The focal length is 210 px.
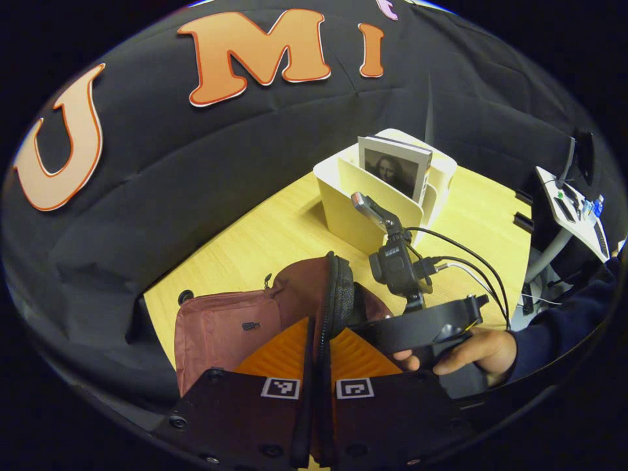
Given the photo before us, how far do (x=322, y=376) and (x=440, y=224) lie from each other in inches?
21.06

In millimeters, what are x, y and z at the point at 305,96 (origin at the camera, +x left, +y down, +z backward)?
(21, -401, -420)

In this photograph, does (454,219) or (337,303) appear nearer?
(337,303)

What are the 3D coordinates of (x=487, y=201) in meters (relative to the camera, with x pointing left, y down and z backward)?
(-0.559, -0.128, -0.493)

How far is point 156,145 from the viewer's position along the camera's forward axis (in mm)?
274

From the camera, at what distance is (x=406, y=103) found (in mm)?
705

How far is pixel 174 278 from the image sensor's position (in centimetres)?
49.3

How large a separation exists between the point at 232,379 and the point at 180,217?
0.474 metres

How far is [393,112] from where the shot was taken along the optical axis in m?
0.697

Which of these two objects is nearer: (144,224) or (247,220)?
(144,224)

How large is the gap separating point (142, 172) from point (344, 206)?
1.368 ft

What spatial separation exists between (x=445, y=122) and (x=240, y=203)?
103.9cm

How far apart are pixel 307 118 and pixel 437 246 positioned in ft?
1.640

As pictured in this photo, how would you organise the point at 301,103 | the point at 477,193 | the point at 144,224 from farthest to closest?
1. the point at 477,193
2. the point at 301,103
3. the point at 144,224

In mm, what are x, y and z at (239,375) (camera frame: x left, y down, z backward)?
(31, 66, -64)

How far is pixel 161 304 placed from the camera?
0.438 m

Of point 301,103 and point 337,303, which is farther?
point 301,103

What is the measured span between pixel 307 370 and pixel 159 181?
1.464 feet

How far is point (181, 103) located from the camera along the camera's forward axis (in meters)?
0.247

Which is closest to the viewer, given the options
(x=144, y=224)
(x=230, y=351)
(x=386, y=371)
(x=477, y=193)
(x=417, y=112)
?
(x=386, y=371)

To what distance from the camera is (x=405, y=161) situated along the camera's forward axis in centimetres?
34.7

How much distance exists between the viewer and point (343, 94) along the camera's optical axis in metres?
0.485

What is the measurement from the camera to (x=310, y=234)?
0.525 metres
